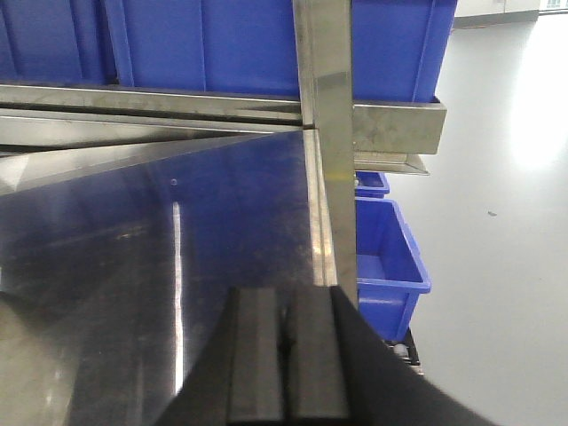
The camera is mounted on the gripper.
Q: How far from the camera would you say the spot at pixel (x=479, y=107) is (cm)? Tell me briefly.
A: From where the picture was taken, the spot at pixel (x=479, y=107) is about 256.3cm away.
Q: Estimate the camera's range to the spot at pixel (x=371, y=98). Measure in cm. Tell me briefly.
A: From the lens, the spot at pixel (x=371, y=98) is about 60.8cm away.
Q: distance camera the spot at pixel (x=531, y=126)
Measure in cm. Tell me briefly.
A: Relative to the camera, the spot at pixel (x=531, y=126) sits at a depth of 225.4cm.
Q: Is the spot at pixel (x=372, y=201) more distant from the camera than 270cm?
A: no
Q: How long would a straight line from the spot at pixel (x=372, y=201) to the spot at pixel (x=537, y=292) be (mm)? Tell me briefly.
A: The straight-line distance between the spot at pixel (x=372, y=201) and the spot at pixel (x=537, y=292) is 540mm.
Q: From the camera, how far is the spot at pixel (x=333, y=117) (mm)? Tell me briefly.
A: In camera coordinates, the spot at pixel (x=333, y=117) has a depth of 543mm.
